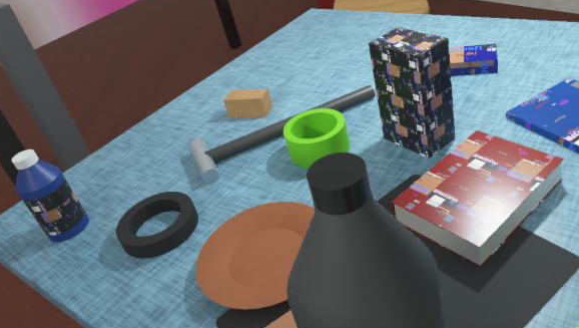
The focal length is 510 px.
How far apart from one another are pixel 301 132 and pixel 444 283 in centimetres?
36.8

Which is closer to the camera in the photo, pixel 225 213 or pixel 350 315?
pixel 350 315

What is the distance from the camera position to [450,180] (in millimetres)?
639

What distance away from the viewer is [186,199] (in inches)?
30.02

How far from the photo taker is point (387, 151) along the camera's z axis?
777 millimetres

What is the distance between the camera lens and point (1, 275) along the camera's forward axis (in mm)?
2120

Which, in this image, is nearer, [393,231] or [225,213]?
[393,231]

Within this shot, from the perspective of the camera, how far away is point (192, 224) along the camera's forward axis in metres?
0.735

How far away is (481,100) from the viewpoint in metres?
0.828

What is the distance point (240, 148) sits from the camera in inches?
33.83

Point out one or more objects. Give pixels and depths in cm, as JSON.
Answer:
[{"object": "bottle", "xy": [49, 198], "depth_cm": 75.2}, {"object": "plate", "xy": [253, 255], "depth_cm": 66.1}, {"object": "box", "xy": [473, 59], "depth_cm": 88.9}]

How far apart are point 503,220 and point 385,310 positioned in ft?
1.190

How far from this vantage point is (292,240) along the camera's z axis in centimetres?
66.6

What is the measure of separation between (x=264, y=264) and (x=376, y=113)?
0.361m

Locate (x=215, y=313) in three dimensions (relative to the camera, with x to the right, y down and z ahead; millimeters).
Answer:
(-85, 173, 608)

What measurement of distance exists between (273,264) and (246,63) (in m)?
0.652

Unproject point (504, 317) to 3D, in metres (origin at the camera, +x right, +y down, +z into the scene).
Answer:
(0.217, 0.154, 0.508)
